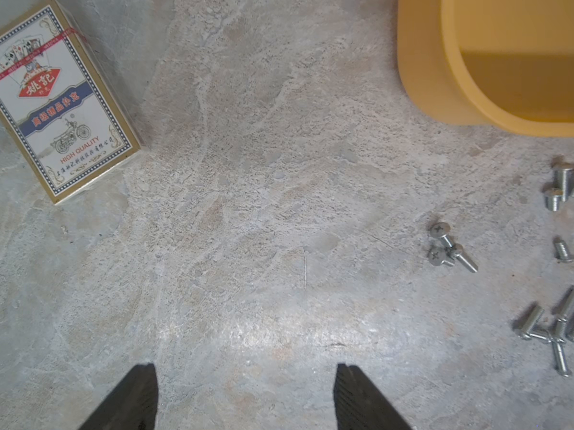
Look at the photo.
the screws at pixel 558,330 along-axis offset from the fingertips = 88 millimetres
the screws at pixel 558,330 lateral displacement relative to the gripper = 204 millimetres to the right
